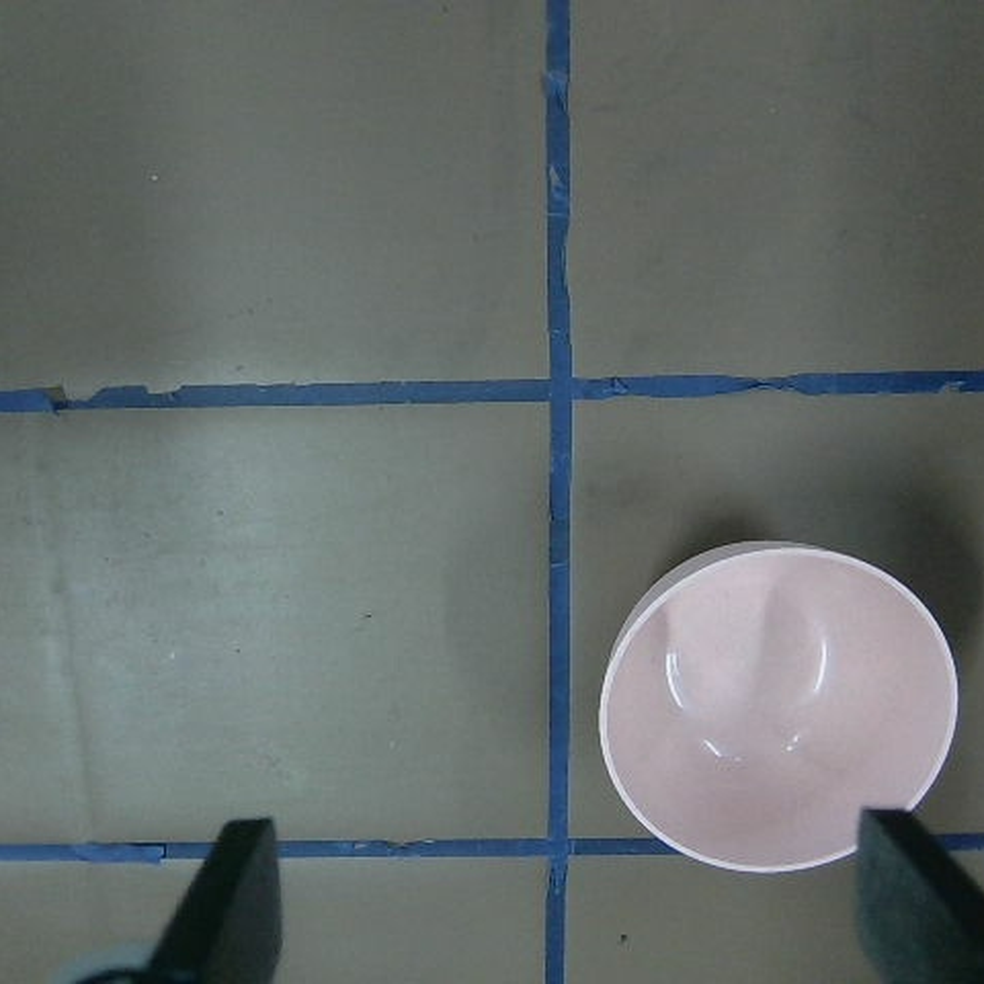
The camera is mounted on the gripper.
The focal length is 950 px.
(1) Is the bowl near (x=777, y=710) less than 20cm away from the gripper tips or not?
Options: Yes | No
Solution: No
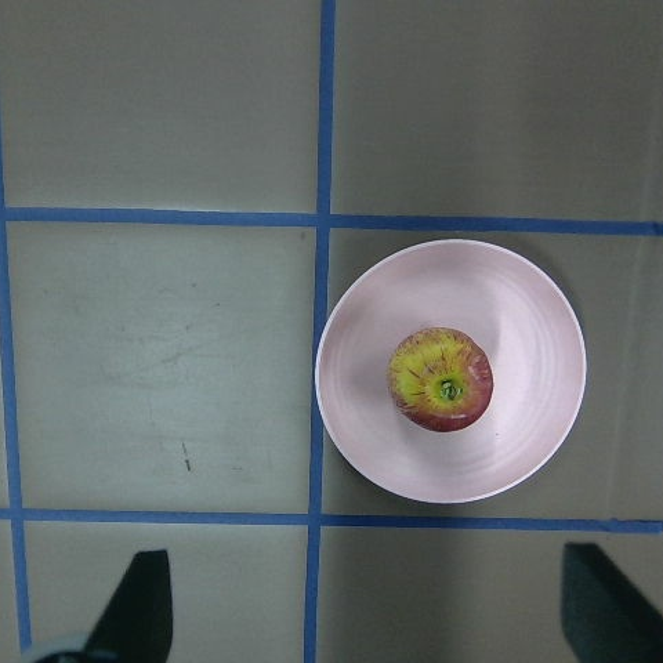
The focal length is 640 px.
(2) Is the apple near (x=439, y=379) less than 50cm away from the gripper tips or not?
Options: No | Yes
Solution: Yes
